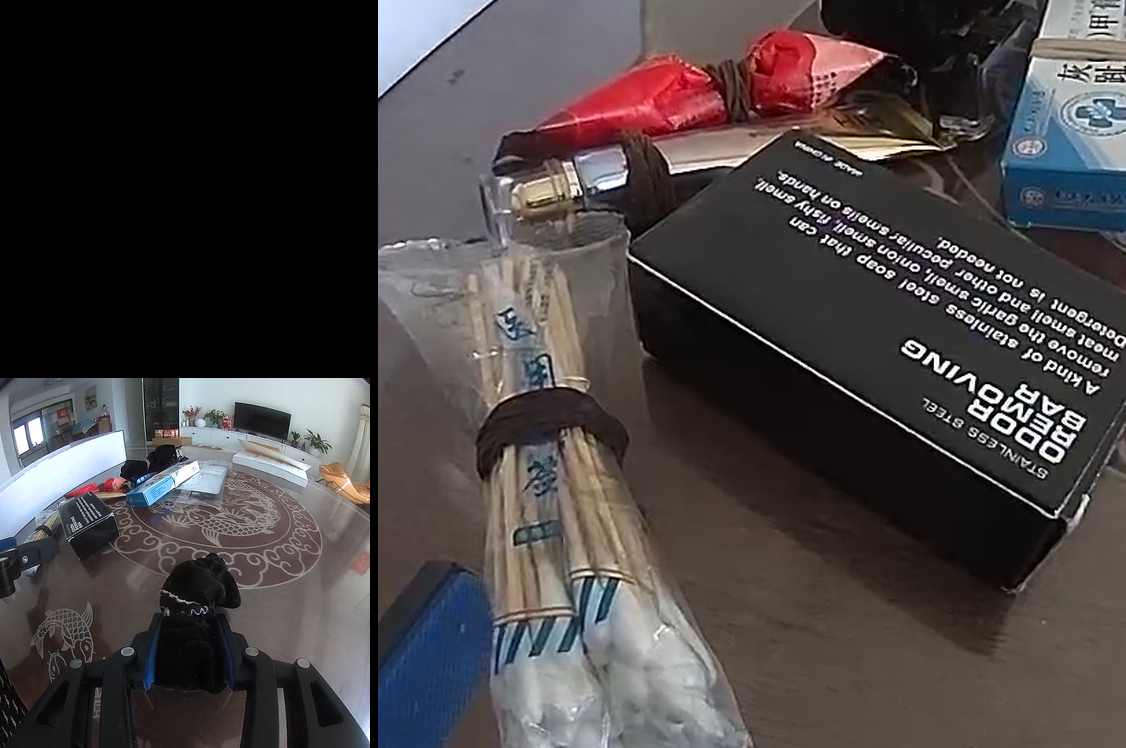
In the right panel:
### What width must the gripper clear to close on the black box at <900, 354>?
2.6 inches

